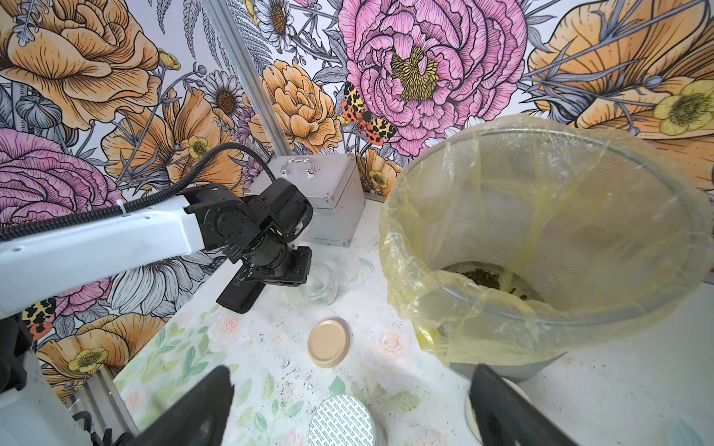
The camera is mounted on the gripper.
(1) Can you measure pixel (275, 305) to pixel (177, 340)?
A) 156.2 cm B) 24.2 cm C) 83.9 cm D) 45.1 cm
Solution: B) 24.2 cm
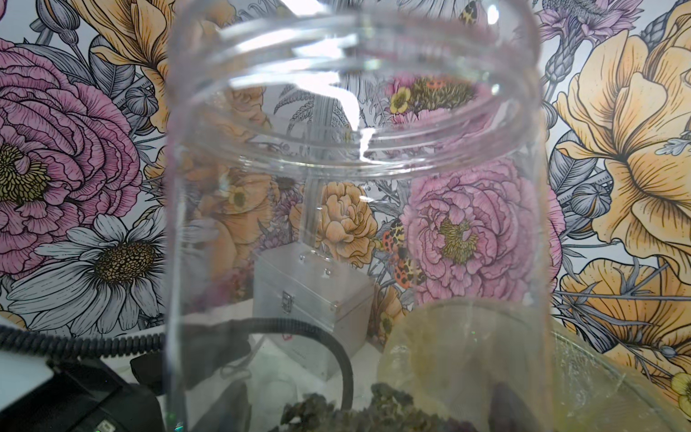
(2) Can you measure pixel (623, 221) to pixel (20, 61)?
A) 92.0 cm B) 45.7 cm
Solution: A) 92.0 cm
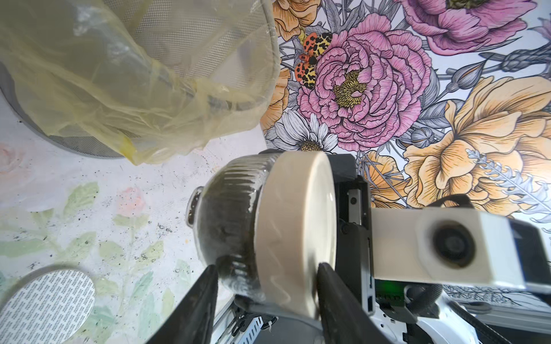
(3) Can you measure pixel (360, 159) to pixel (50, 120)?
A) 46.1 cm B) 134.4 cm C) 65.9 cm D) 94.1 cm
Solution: C) 65.9 cm
